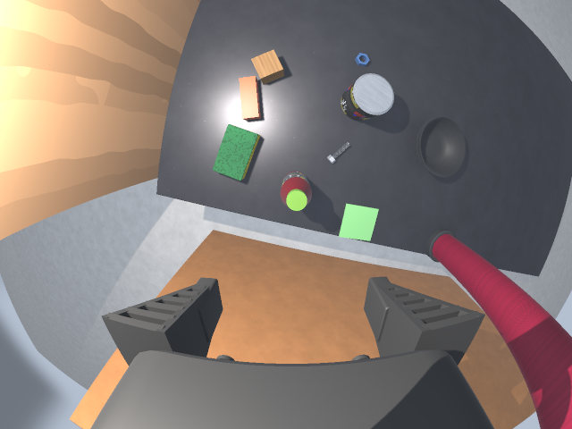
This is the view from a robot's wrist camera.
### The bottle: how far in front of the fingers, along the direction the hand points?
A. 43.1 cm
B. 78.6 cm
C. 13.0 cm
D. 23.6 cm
D

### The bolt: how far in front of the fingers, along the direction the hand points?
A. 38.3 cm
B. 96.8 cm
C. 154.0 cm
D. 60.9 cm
A

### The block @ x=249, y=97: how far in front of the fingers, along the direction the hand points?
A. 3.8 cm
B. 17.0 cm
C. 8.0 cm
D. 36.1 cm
D

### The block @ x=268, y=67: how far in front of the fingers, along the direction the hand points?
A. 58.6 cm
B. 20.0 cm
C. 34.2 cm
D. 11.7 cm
C

